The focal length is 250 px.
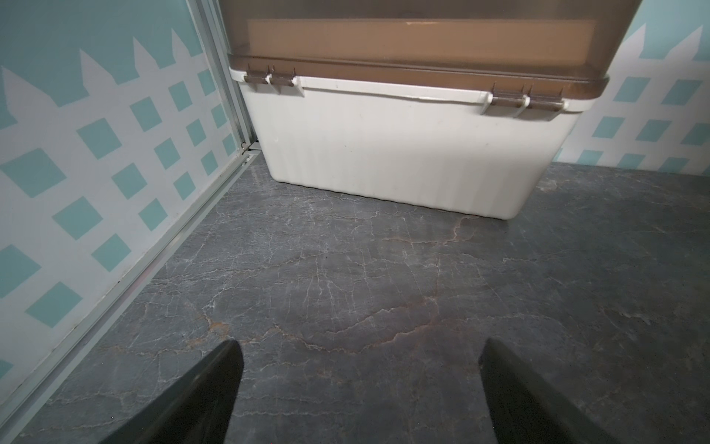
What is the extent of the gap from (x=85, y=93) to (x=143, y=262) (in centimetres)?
17.7

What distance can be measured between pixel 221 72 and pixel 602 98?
55.8 centimetres

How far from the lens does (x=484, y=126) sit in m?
0.207

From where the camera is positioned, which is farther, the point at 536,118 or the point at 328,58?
the point at 328,58

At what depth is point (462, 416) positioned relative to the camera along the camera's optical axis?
0.519 feet

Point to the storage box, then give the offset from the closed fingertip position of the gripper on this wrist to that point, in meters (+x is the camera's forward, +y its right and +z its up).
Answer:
[403, 153], offset (0.150, 0.045, 0.108)

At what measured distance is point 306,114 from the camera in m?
0.243

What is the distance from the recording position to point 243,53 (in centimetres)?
23.6

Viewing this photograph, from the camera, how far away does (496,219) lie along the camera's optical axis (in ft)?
0.918

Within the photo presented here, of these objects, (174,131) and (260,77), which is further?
(174,131)

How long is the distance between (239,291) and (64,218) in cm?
18.0

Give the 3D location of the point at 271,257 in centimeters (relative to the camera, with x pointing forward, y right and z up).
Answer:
(24.7, -8.7, -3.9)

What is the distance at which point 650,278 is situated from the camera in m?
0.226

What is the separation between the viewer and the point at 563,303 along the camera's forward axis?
0.690 feet

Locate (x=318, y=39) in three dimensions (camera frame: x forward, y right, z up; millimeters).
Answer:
(214, -35, 142)

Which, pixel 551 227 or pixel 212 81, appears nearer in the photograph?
pixel 551 227

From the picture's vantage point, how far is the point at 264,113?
0.256m

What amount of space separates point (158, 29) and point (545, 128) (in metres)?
0.426
